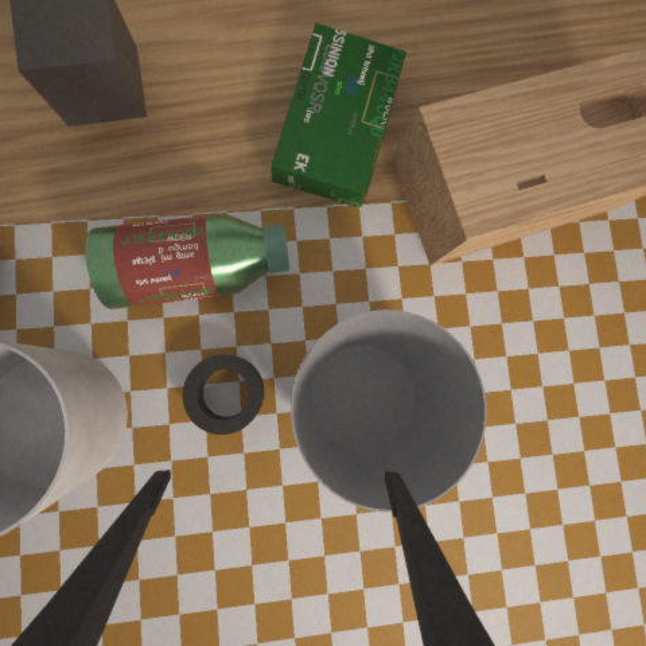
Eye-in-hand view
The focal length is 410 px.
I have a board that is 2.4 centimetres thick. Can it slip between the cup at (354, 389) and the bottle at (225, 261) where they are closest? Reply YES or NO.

YES

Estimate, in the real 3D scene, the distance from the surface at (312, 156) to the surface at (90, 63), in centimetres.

13.9 centimetres

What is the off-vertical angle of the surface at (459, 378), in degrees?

4 deg

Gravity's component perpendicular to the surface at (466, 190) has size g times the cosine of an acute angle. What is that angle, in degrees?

0 deg

